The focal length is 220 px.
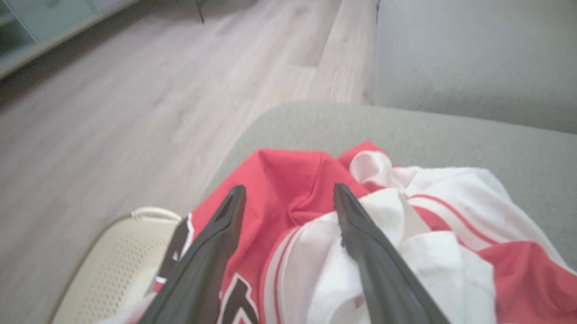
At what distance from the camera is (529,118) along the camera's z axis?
362 millimetres

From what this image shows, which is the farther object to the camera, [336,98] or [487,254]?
[336,98]

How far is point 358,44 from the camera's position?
117.7 centimetres

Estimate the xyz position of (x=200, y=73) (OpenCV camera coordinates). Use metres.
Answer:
(-0.445, -0.505, 1.114)

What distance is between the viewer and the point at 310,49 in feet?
3.88

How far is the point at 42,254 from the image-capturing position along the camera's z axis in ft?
1.99

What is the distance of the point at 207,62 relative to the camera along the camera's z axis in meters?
1.18

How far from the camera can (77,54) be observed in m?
1.43

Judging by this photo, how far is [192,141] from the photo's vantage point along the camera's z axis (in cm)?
83.6

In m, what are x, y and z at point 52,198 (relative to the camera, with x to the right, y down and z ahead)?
(-0.814, 0.092, 0.722)

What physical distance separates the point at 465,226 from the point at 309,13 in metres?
1.77

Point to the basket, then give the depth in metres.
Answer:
(108, 265), 0.510 metres

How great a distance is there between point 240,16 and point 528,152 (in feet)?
5.93

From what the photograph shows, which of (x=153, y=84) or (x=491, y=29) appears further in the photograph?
(x=153, y=84)

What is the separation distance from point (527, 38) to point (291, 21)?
132.7cm

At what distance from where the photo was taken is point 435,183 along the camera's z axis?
0.528 feet

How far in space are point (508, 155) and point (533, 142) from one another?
0.05 m

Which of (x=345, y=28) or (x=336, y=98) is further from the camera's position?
(x=345, y=28)
